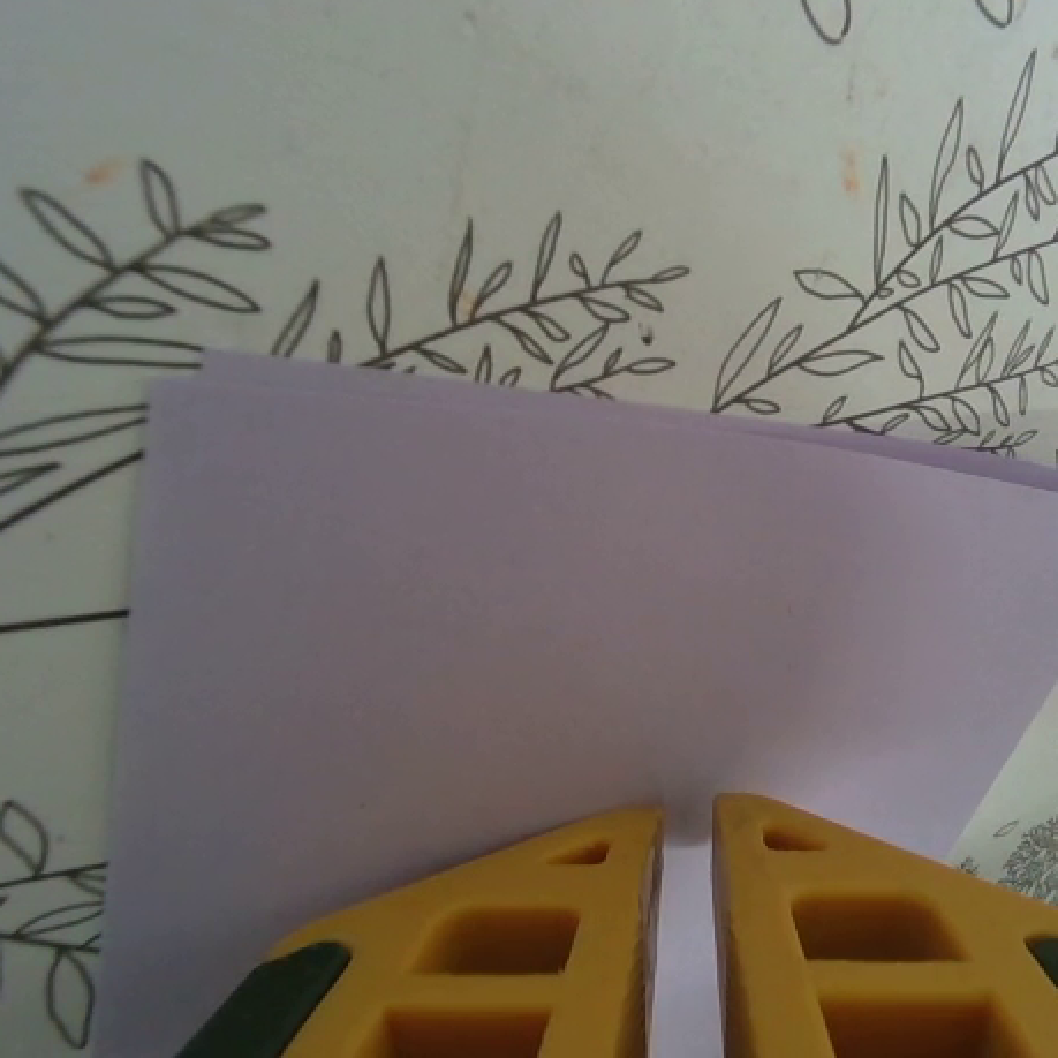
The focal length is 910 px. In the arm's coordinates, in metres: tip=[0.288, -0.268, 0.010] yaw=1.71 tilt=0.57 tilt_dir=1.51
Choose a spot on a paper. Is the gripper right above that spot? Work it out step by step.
Paper: pixel (448, 621)
Spot straight below the gripper: (678, 835)
Offset right in the picture: about -0.019 m
Offset up in the picture: about 0.037 m
Picture right, in the arm's axes = (cos(yaw), sin(yaw)) = (cos(1.71), sin(1.71)) = (-0.139, 0.990)
Picture up, in the arm's axes = (-sin(yaw), cos(yaw)) = (-0.990, -0.139)
Move = offset right * picture right + offset up * picture up = -0.019 * (-0.139, 0.990) + 0.037 * (-0.990, -0.139) = (-0.034, -0.024) m
Target = tip + move = (0.288, -0.268) + (-0.034, -0.024) = (0.254, -0.292) m
Distance to move = sqrt((-0.034)^2 + (-0.024)^2) = 0.042 m
Lined up (within 0.02 m)? 0.042 >= 0.02, so no
